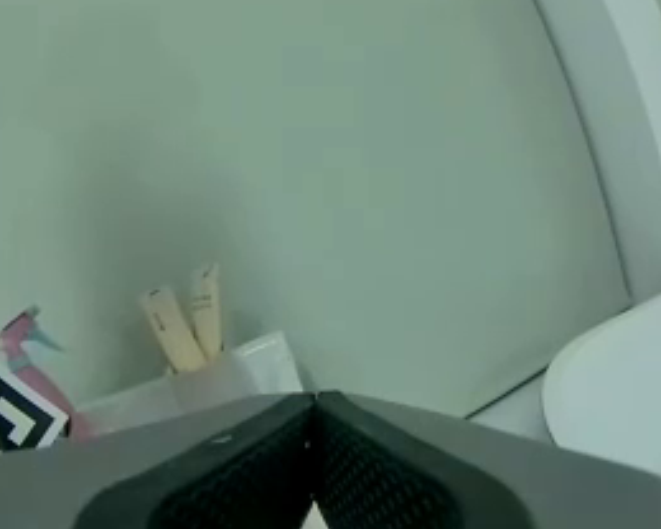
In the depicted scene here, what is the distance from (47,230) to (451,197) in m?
0.787

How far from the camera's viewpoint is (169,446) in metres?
0.083

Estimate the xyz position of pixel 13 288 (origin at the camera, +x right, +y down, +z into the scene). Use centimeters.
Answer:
(-60.8, 6.5, 62.3)

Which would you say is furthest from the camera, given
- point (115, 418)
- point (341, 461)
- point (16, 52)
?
point (16, 52)

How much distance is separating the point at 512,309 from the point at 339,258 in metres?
0.392

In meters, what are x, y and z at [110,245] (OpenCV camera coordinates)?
(-0.401, -0.026, 0.646)

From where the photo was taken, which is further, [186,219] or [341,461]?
[186,219]

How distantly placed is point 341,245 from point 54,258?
0.544m

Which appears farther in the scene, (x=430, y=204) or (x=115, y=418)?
(x=430, y=204)

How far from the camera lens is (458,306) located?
76.2cm

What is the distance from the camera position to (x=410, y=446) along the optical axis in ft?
0.281

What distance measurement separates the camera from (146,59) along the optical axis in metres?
0.621

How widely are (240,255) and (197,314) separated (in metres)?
0.198

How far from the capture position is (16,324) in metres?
0.434

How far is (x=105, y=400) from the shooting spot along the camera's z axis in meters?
0.518

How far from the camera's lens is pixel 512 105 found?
744 mm

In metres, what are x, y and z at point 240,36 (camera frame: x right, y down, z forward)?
(-0.175, -0.433, 0.645)

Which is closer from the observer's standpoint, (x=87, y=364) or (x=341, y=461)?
(x=341, y=461)

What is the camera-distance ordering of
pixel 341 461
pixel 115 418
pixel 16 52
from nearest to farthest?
pixel 341 461, pixel 115 418, pixel 16 52

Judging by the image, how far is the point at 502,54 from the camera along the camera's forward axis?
73.0 centimetres

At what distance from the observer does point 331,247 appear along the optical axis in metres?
0.710

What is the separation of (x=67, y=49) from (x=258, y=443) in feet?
2.776

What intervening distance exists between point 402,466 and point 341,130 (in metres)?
0.680
